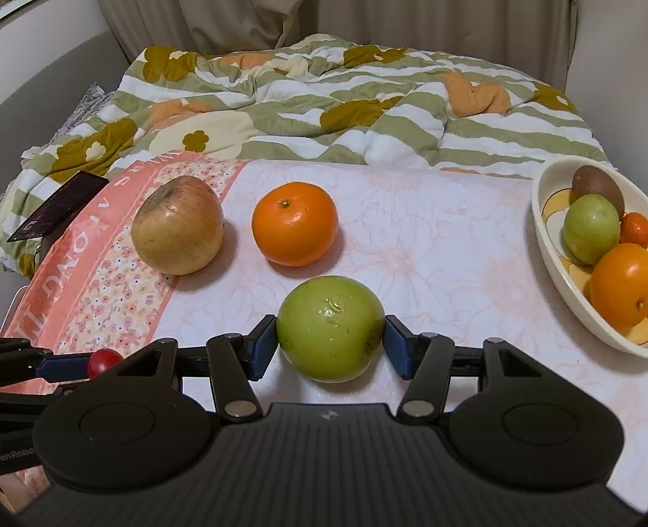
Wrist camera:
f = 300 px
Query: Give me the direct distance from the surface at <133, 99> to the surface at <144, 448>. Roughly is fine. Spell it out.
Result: One thousand one hundred fifty-four millimetres
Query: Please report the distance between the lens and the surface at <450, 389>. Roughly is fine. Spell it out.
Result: One hundred thirty-eight millimetres
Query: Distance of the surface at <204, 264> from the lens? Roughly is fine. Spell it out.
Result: Two hundred two millimetres
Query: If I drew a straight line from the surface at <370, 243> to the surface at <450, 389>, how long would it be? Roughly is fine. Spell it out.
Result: One hundred fourteen millimetres
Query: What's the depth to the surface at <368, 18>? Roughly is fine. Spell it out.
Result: One thousand two millimetres
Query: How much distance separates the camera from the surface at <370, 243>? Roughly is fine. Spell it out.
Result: Two hundred fourteen millimetres
